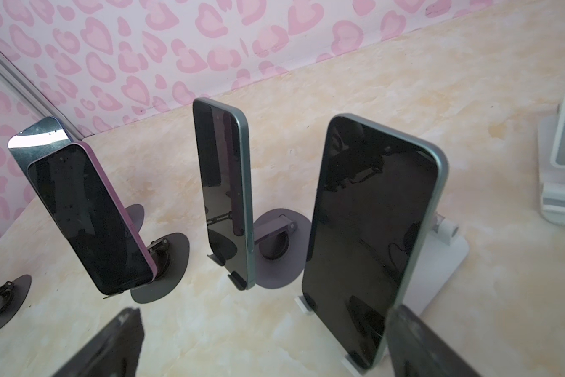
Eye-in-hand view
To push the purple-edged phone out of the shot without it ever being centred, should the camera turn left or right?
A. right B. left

A

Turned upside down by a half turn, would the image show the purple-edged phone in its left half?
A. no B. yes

A

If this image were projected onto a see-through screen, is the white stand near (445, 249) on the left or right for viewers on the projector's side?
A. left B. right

B

